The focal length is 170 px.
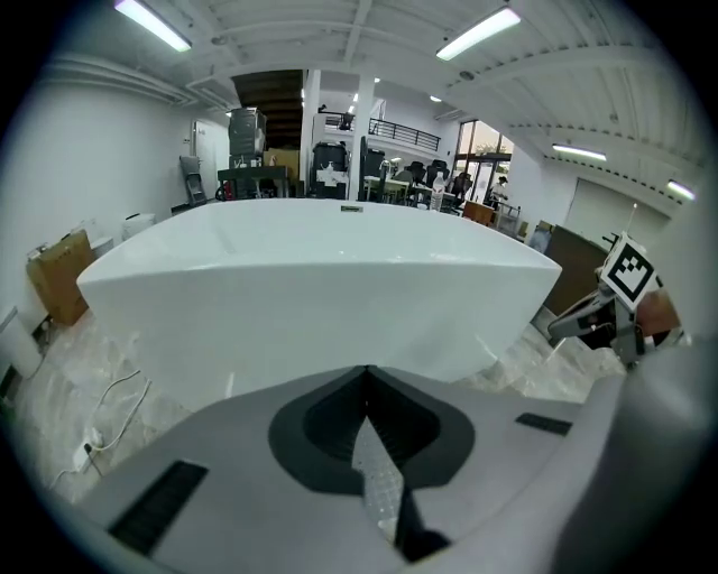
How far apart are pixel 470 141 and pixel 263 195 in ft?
25.911

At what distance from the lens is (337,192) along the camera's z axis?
2167 millimetres

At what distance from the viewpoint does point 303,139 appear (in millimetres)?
2172

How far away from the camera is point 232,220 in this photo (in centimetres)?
63.9

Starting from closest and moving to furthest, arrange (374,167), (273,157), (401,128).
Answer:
(273,157) → (374,167) → (401,128)

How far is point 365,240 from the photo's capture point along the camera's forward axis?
0.847 metres

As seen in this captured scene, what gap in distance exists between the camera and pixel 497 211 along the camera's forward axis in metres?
3.844

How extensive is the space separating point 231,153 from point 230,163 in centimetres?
18.2

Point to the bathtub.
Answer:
(314, 280)

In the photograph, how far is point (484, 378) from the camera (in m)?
0.632

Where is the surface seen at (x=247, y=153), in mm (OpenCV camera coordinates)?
(-1877, -2137, 2015)

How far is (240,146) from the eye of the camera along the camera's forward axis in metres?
1.916

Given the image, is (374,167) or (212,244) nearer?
(212,244)

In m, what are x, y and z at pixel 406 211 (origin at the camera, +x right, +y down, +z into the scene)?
(0.231, -0.388, 0.844)

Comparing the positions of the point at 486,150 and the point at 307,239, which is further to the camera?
the point at 486,150

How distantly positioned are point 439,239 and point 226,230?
1.130 meters

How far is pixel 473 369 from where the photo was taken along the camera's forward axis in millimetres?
629

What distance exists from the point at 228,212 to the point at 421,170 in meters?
4.289
